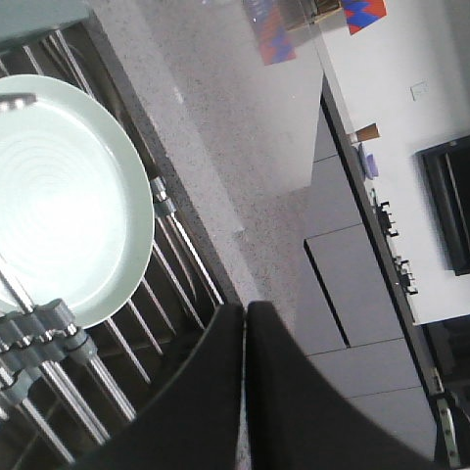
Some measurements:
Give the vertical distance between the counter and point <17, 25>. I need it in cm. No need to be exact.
approx. 0 cm
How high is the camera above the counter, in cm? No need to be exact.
approx. 20 cm
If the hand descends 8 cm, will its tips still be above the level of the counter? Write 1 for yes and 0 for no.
1
